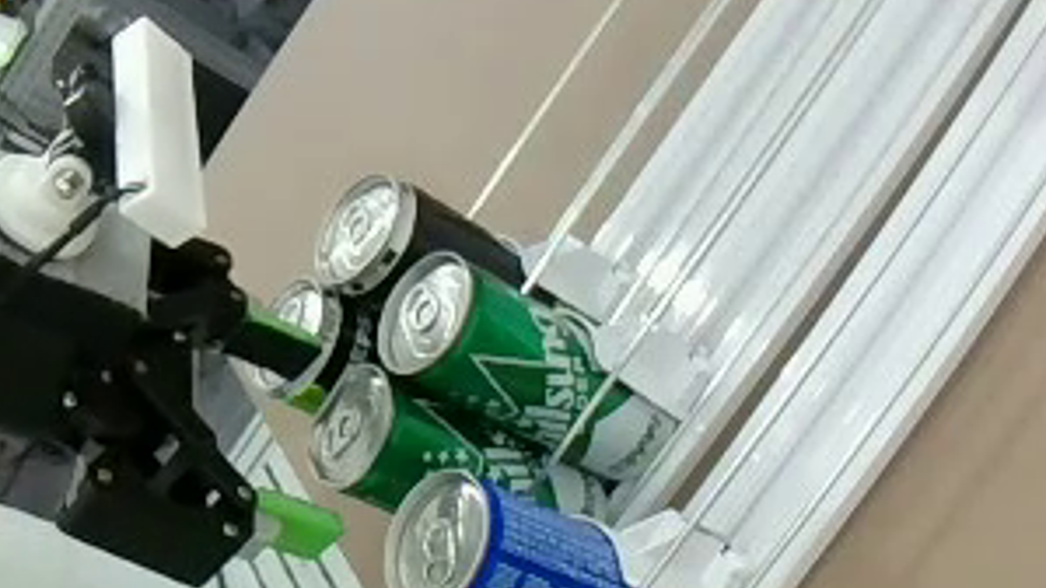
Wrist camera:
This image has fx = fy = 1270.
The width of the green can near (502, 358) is 55 millimetres.
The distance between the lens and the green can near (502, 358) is 483 millimetres.
